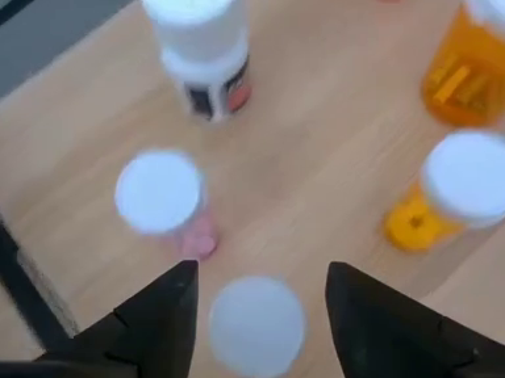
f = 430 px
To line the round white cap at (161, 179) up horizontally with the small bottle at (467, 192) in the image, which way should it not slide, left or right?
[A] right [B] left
B

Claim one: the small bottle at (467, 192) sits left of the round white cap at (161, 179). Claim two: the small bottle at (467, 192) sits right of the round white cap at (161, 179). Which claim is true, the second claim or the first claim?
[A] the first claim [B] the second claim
B

